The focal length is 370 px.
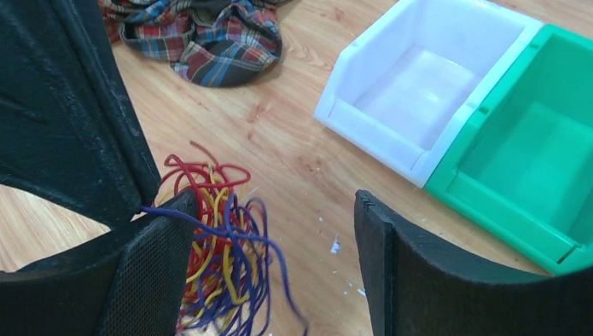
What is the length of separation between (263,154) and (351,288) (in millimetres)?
152

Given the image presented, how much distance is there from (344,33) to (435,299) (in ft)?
1.396

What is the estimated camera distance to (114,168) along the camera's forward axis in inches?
3.76

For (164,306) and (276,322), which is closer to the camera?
(164,306)

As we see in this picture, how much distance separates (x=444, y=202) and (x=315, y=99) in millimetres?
174

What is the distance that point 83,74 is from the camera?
0.087 meters

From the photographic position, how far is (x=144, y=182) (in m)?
0.105

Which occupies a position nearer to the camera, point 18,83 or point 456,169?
point 18,83

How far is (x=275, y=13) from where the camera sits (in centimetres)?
45.8

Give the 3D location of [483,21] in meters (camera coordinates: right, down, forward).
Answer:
(0.181, -0.142, 0.349)

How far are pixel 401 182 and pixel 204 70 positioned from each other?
0.249m

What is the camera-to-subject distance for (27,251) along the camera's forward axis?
0.335 metres

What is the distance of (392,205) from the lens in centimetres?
33.2

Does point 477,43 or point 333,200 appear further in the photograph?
point 477,43

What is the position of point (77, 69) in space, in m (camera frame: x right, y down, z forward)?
(-0.052, -0.023, 0.085)

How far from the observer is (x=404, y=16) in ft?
1.165

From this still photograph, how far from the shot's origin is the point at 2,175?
9.4 cm

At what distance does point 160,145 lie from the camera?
38.4 cm

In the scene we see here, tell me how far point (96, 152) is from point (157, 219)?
2.7 cm

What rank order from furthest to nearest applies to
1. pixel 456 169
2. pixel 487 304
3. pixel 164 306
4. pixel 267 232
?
pixel 267 232
pixel 456 169
pixel 164 306
pixel 487 304

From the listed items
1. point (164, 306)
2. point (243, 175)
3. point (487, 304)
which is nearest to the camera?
point (487, 304)

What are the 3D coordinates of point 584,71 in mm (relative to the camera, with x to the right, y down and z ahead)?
(253, -85, 318)

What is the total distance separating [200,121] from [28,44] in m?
0.325
